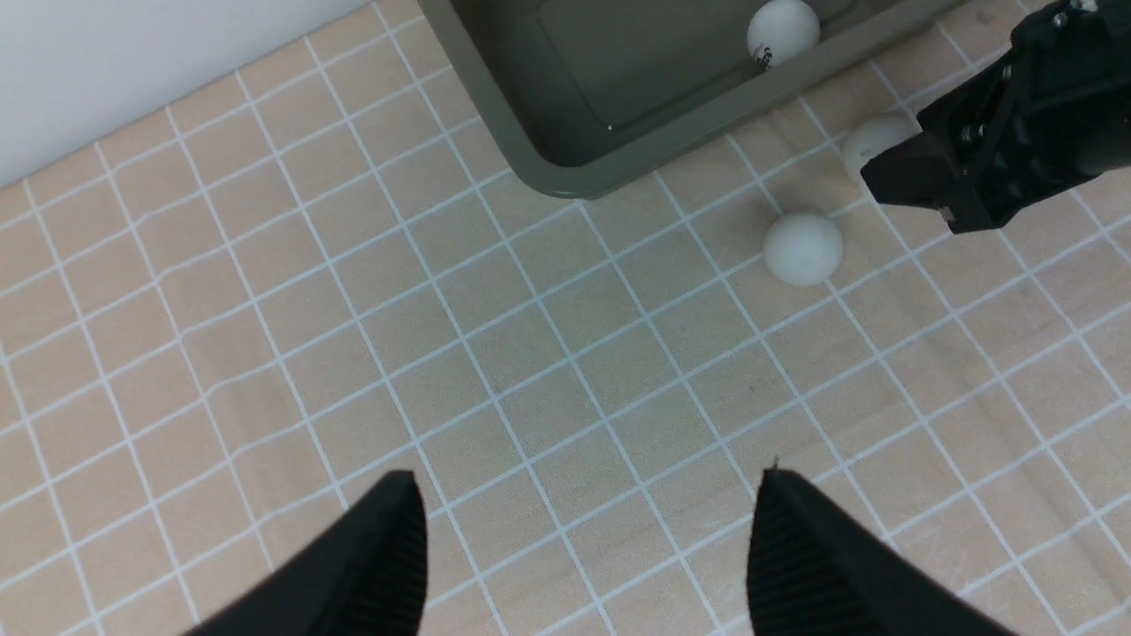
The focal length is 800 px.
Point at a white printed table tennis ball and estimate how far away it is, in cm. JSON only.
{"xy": [802, 250], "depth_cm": 40.6}
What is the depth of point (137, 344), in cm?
45.8
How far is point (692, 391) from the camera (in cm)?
42.8
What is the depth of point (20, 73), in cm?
43.3
